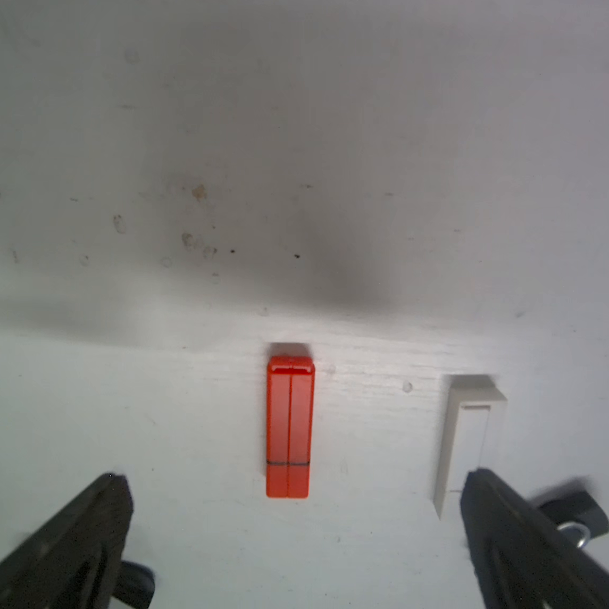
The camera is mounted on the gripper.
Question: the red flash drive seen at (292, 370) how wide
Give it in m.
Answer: Around 0.016 metres, I'd say.

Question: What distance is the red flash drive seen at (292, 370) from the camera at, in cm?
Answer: It's roughly 12.4 centimetres from the lens.

